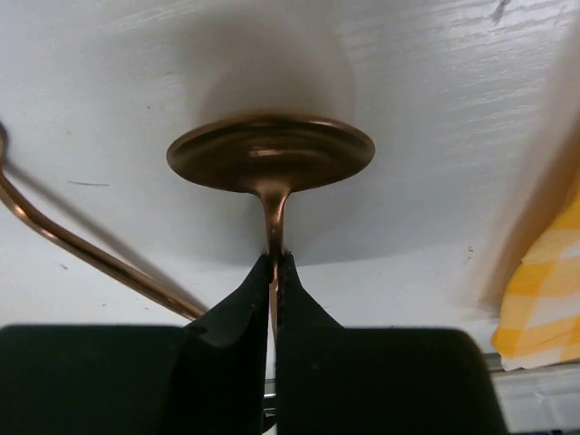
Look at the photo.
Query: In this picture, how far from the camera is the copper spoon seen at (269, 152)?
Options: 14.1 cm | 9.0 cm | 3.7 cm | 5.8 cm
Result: 9.0 cm
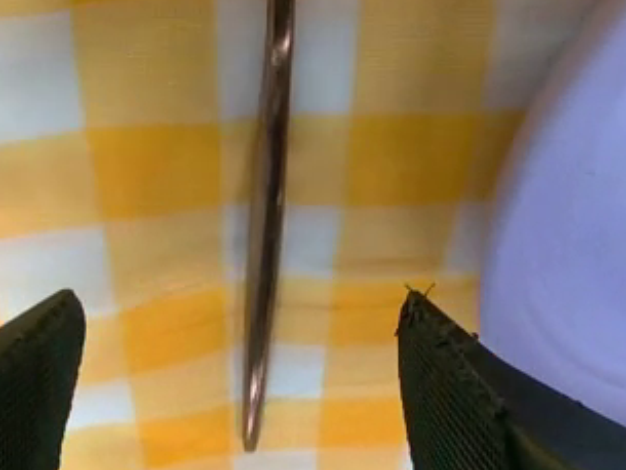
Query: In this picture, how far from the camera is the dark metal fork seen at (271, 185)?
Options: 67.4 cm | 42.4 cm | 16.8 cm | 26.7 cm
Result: 16.8 cm
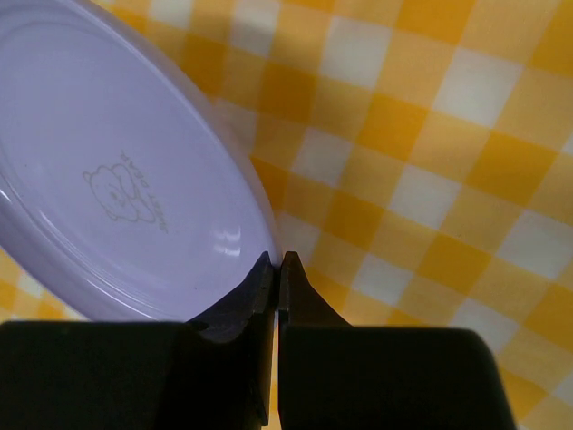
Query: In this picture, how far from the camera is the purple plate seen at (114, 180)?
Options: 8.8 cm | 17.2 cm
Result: 17.2 cm
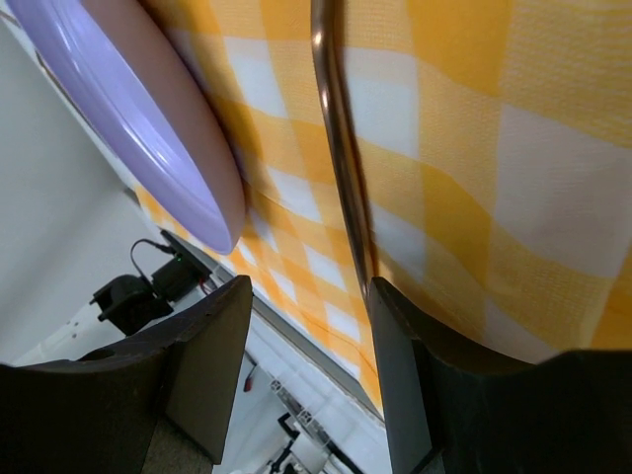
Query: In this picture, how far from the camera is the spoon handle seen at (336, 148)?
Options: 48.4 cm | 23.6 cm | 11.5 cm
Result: 11.5 cm
